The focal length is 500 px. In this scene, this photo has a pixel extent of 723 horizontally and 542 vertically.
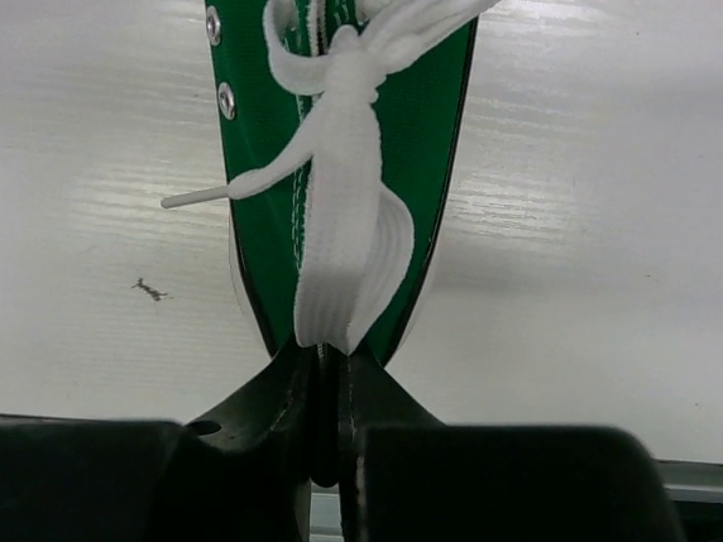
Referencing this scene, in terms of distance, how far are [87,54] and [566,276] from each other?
198mm

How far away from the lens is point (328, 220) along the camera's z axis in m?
0.105

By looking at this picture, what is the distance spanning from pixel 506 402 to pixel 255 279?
141 mm

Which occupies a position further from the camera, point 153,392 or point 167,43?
point 153,392

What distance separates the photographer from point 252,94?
14.1 centimetres

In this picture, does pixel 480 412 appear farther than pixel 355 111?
Yes

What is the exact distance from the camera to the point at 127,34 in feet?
0.547

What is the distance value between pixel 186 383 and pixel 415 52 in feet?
0.571

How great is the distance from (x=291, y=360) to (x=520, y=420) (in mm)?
163

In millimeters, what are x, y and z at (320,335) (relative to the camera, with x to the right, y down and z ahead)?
(-10, 15, 119)

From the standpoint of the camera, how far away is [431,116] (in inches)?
5.90

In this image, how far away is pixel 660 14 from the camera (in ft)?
0.551

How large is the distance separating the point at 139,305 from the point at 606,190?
0.193 meters

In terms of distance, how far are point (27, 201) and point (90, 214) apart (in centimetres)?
2.4

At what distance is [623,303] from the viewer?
21.2 centimetres

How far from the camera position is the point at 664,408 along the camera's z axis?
9.22 inches

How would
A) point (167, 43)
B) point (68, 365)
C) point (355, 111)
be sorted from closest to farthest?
point (355, 111) → point (167, 43) → point (68, 365)

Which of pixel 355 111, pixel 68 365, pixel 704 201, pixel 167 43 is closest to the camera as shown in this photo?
pixel 355 111

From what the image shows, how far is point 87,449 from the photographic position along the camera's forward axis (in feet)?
0.106

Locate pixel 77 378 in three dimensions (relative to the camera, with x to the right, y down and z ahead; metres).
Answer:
(-0.129, 0.049, 0.222)

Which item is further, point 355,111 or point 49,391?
point 49,391

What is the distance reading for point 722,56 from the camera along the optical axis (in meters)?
0.174

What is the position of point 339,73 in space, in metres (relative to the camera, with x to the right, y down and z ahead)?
(-0.005, -0.043, 0.109)
